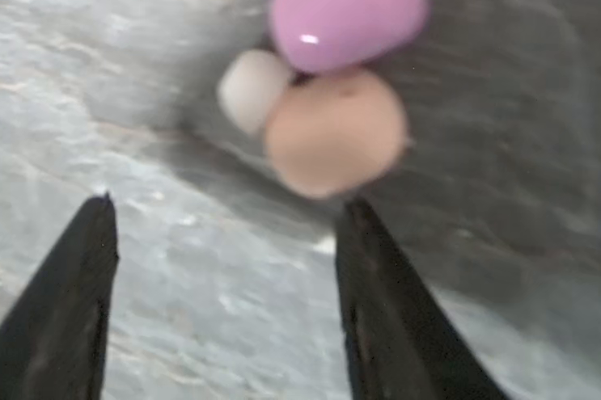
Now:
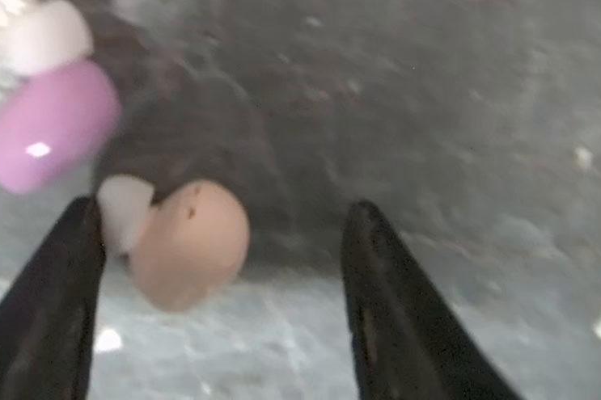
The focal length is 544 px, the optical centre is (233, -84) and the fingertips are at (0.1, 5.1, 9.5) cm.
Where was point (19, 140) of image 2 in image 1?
[299, 19]
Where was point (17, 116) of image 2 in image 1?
out of view
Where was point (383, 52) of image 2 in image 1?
out of view
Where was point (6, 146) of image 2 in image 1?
[285, 21]
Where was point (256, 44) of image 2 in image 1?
out of view
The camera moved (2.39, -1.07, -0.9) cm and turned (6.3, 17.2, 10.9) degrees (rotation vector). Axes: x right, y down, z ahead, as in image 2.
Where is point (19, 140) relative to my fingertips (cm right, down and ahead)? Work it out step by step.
Same point in image 1: (299, 19)
Lens distortion: small
With the camera's turn undone = (299, 19) rotated by (-6.3, -17.2, -10.9) degrees = (160, 84)
Disparity in x = 160 - 19 = 141 px
Pixels from centre = 160 - 233 = -73 px
Depth = (focal length · move right - pixels from centre · move ahead) / disparity = (544 · 2.39 - (-73) · (-0.9)) / 141 = (1300.16 - 65.7) / 141 = 1234.46 / 141 = 8.8 cm
Right of the camera ≈ -3.4 cm
Down from the camera ≈ 3.3 cm
From the fingertips = (right, down, depth) - fingertips = (-3.4, 3.3, 8.8) - (0.1, 5.1, 9.5) = (-3.5, -1.8, -0.7) cm
Would the fingertips close on that exact spot? no
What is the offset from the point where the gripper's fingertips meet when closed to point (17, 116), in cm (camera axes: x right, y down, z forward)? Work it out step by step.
Same point in image 1: out of view, so can't triangulate
Depth by eye ≈ 7.9 cm
Right of the camera ≈ -3.1 cm
Down from the camera ≈ 2.7 cm
From the fingertips = (right, down, depth) - fingertips = (-3.1, 2.7, 7.9) - (0.1, 5.1, 9.5) = (-3.2, -2.4, -1.6) cm
Would the fingertips close on that exact spot? no
